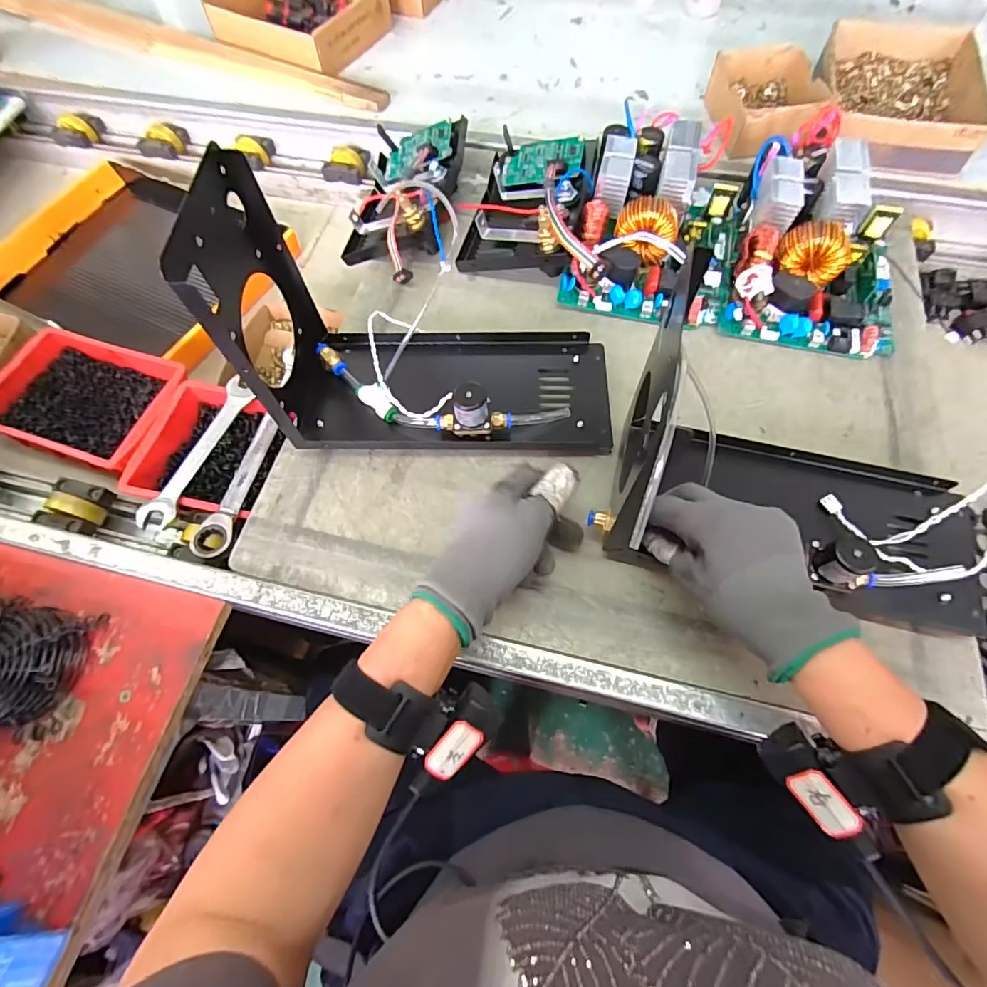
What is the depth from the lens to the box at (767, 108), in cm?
61.5
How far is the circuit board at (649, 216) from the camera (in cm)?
52.7
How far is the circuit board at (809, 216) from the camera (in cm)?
51.0
